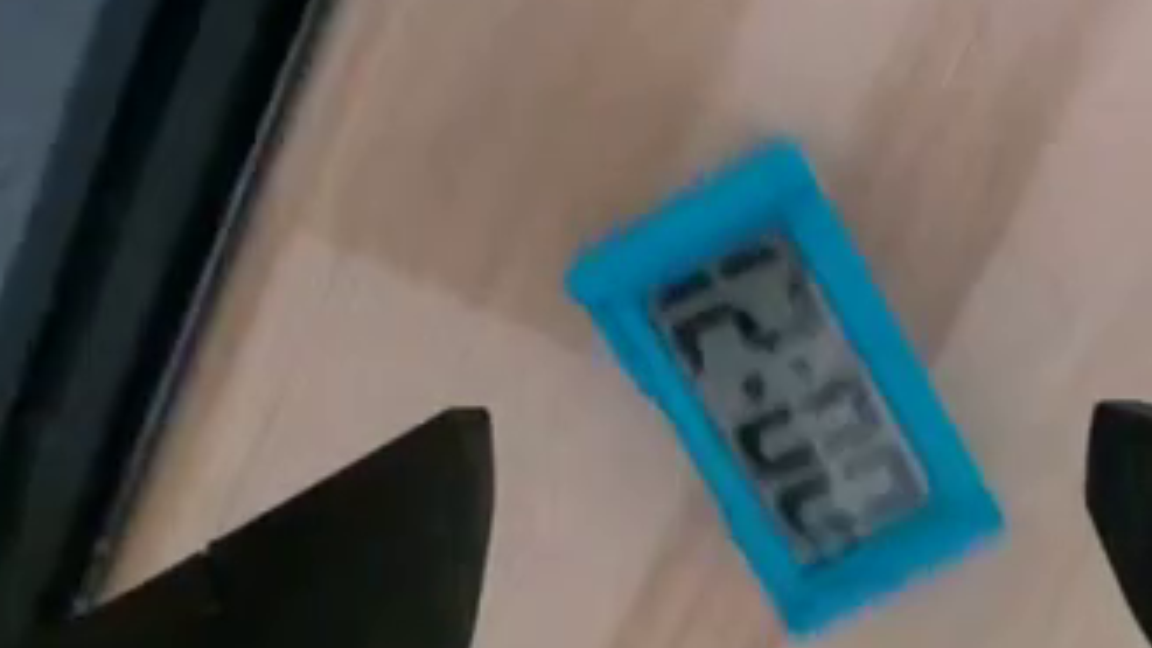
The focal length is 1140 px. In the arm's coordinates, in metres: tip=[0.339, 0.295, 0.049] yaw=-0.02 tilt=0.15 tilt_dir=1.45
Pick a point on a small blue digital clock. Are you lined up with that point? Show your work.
Small blue digital clock: pixel (793, 383)
Spot straight below the gripper: (775, 338)
Gap right in the picture ≈ 0.002 m
Gap up in the picture ≈ -0.006 m
Picture right, in the arm's axes = (cos(yaw), sin(yaw)) = (cos(-0.02), sin(-0.02)) = (1.000, -0.020)
Picture up, in the arm's axes = (-sin(yaw), cos(yaw)) = (0.020, 1.000)
Move = gap right × picture right + gap up × picture up = 0.002 × (1.000, -0.020) + (-0.006) × (0.020, 1.000) = (0.002, -0.006) m
Target = tip + move = (0.339, 0.295) + (0.002, -0.006) = (0.341, 0.289) m
Length of the move = √(0.002² + (-0.006)²) = 0.006 m
Lined up (within 0.02 m)? 0.006 < 0.02, so yes
